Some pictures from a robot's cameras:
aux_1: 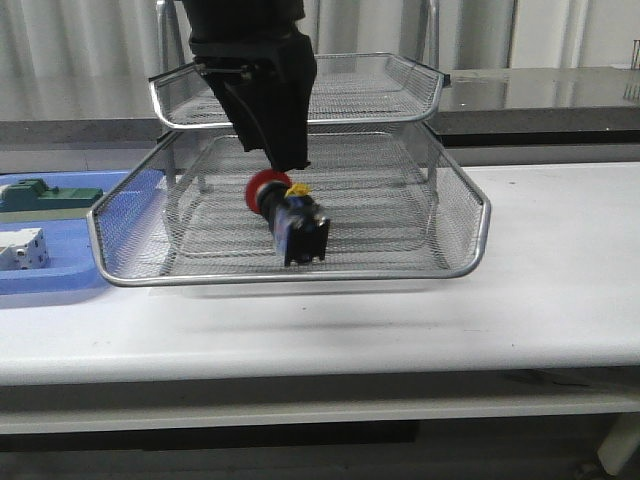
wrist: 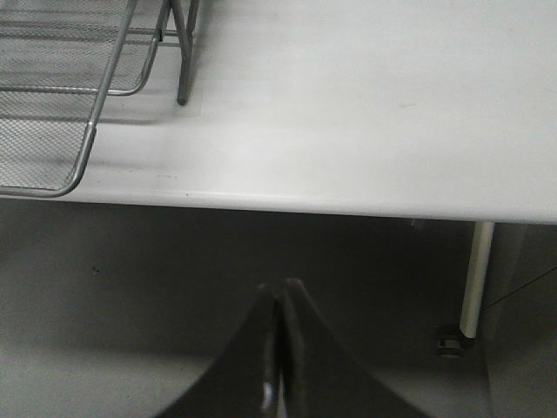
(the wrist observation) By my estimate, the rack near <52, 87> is 43.0 centimeters from the camera.
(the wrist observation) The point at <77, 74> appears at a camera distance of 48.2 centimeters.
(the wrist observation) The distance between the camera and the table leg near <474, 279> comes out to 77.9 centimeters.
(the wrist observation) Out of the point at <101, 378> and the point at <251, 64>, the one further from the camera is the point at <101, 378>.
